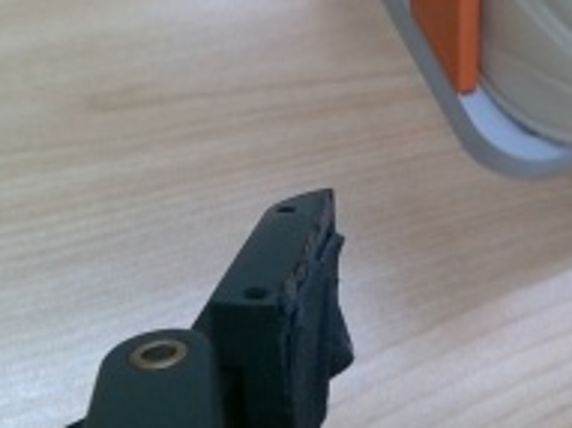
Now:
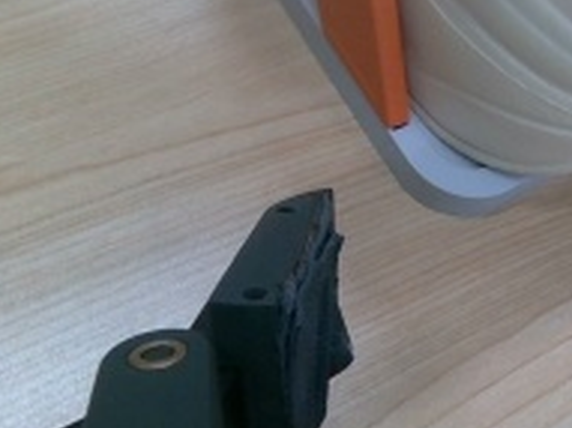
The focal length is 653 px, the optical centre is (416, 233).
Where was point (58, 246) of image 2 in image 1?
[177, 152]
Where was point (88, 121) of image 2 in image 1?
[210, 59]
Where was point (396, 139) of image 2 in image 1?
[464, 103]
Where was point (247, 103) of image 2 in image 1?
[339, 62]
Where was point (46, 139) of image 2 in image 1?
[175, 68]
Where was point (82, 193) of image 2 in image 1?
[200, 114]
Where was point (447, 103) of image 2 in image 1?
[511, 75]
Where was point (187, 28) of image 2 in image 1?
out of view
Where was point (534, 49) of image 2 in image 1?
out of view
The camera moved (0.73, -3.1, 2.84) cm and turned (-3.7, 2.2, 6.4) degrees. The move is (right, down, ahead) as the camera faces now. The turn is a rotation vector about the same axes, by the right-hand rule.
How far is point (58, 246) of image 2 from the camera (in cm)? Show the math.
Match in image 1: (177, 152)
Lens distortion: small
Without the rotation = (177, 152) rotated by (3.7, -2.2, -6.4) degrees = (136, 137)
Parallax in y = 137 − 246 = -109 px
Pixels from centre = 137 − 233 = -96 px
Depth = (focal length × move down − pixels from centre × move ahead) / parallax = (653 × (-3.1) − (-96) × 2.84) / (-109) = (-2024.3 − (-272.64)) / (-109) = -1751.66 / (-109) = 16.1 cm
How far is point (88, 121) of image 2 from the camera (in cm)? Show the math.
Match in image 1: (210, 59)
Lens distortion: small
Without the rotation = (210, 59) rotated by (3.7, -2.2, -6.4) degrees = (157, 37)
Parallax in y = 37 − 121 = -84 px
Pixels from centre = 37 − 233 = -196 px
Depth = (focal length × move down − pixels from centre × move ahead) / parallax = (653 × (-3.1) − (-196) × 2.84) / (-84) = (-2024.3 − (-556.64)) / (-84) = -1467.66 / (-84) = 17.5 cm
